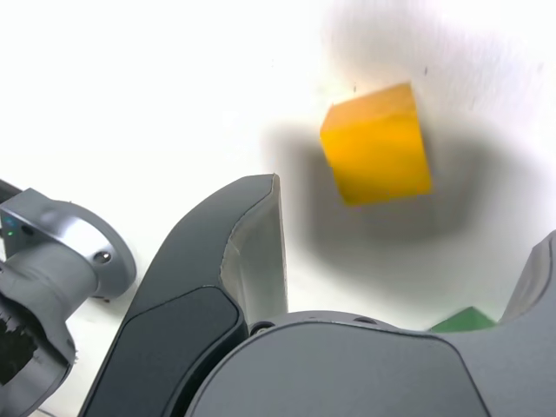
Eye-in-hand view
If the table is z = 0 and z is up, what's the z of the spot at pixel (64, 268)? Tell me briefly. It's 41 mm up.
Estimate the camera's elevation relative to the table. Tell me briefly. The camera is at 181 mm.
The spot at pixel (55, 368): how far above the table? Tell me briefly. Its height is 91 mm.
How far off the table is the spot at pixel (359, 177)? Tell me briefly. Its height is 40 mm.
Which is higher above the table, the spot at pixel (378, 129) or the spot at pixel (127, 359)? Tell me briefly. The spot at pixel (127, 359) is higher.
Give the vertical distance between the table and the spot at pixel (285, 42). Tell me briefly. Its height is 0 mm.
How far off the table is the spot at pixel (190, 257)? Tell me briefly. Its height is 126 mm.
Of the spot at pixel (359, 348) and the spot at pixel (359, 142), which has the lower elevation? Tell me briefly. It's the spot at pixel (359, 142).
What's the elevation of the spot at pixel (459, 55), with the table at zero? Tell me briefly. Its height is 0 mm.
